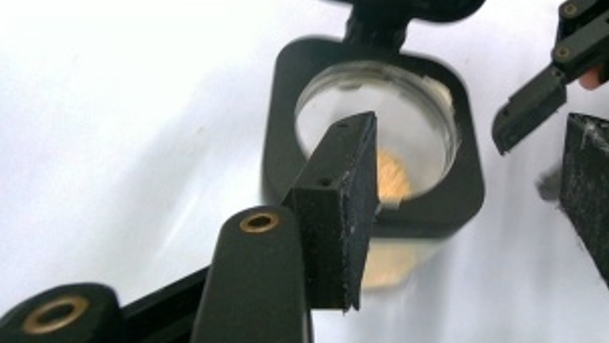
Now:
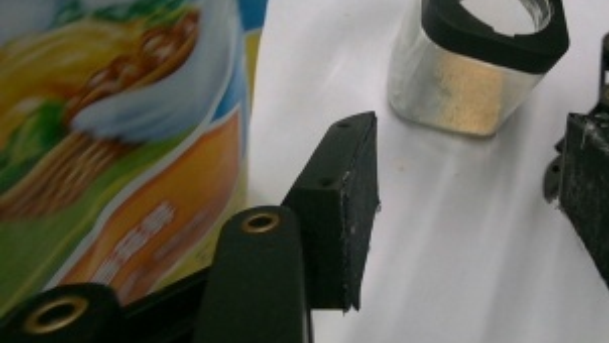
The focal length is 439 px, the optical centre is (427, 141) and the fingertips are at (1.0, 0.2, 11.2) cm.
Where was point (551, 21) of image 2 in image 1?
[457, 158]
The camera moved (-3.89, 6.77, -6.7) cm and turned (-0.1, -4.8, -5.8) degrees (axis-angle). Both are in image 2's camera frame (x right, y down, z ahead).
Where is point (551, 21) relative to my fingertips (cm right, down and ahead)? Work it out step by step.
In image 1: (457, 158)
Lens distortion: small
Corrected for the turn = (457, 158) rotated by (0.1, 4.8, 5.8) degrees = (492, 162)
Shift in y = 162 - 21 = 141 px
Pixels from centre = 162 - 141 = 21 px
Depth = (focal length · move down - pixels from centre · move ahead) / shift = (439 · 6.77 - 21 · (-6.7)) / 141 = (2972.03 - (-140.7)) / 141 = 3112.73 / 141 = 22.1 cm
Right of the camera = (x - centre x) · depth / focal length = (551 - 427) · 22.1 / 439 = 6.2 cm
Down from the camera = (y - centre y) · depth / focal length = (21 - 141) · 22.1 / 439 = -6.0 cm
From the fingertips = (right, down, depth) - fingertips = (6.2, -6.0, 22.1) - (1.0, 0.2, 11.2) = (5.2, -6.2, 10.9) cm
If I closed now, would that point be between the fingertips? no
